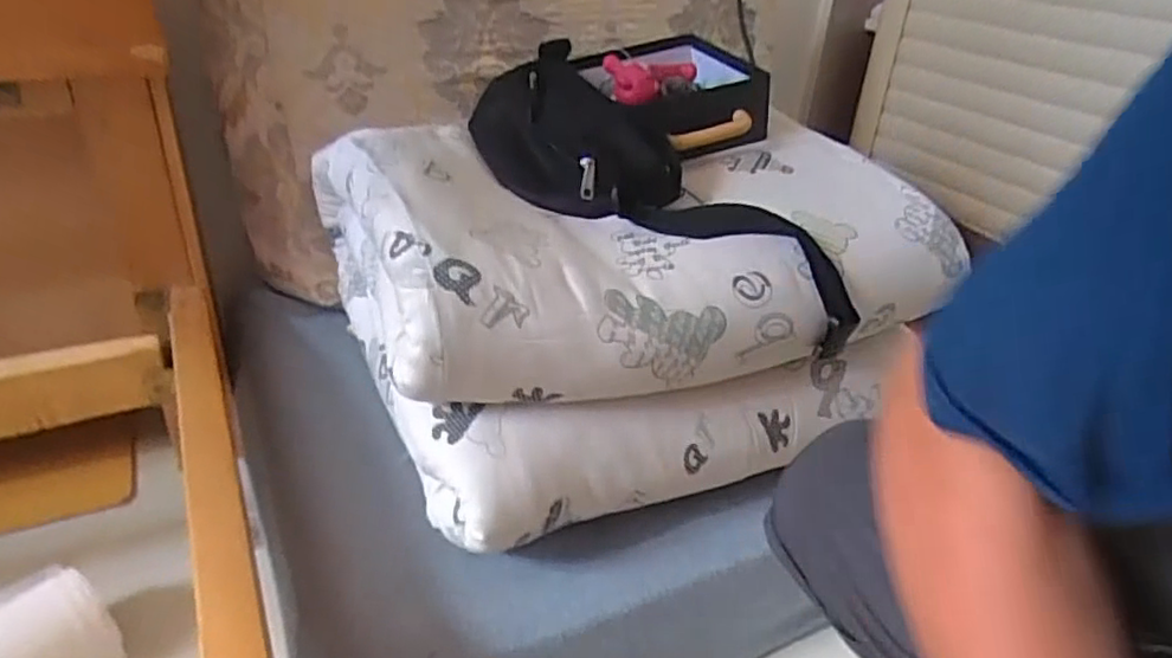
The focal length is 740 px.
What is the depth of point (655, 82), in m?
0.781
